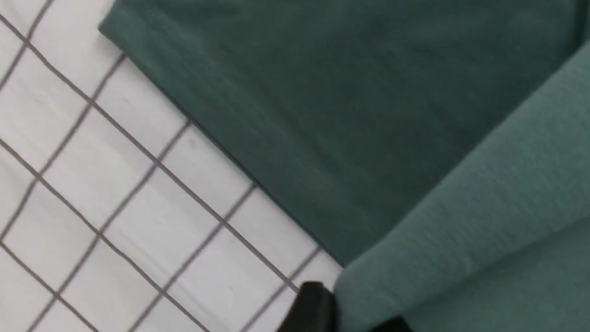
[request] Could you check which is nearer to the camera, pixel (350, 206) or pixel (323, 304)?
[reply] It looks like pixel (323, 304) is nearer.
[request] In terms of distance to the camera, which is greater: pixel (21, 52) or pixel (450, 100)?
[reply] The more distant is pixel (21, 52).
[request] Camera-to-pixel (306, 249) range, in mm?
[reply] 259 mm from the camera.
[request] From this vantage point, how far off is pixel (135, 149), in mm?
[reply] Looks like 272 mm.
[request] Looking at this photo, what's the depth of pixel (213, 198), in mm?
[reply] Looks like 266 mm.
